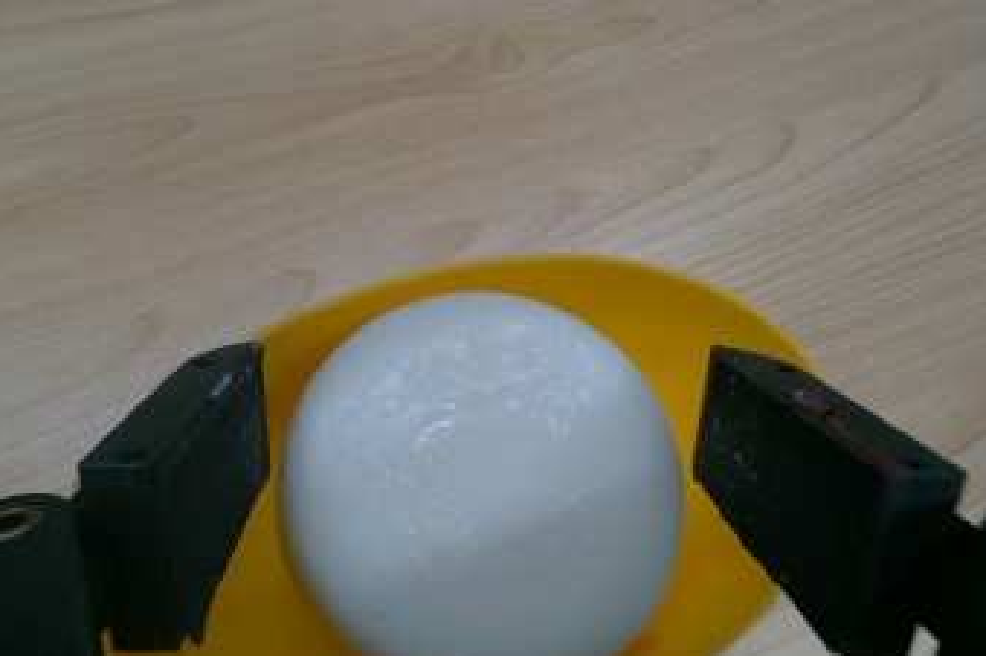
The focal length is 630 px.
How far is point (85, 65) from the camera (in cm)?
19.4
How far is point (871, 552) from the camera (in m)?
0.066
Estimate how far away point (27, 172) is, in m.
0.178
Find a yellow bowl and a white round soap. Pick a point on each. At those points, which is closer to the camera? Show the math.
Yellow bowl: at (639, 314), depth ~ 10.9 cm
White round soap: at (421, 579), depth ~ 7.4 cm
Comparison: 7.4 < 10.9
Closer to the camera: white round soap
